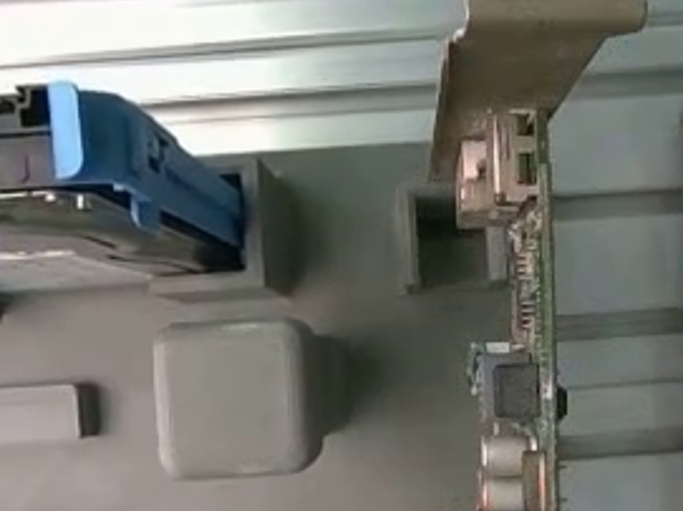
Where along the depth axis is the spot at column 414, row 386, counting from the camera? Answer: about 321 mm
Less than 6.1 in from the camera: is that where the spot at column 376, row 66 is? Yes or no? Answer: no
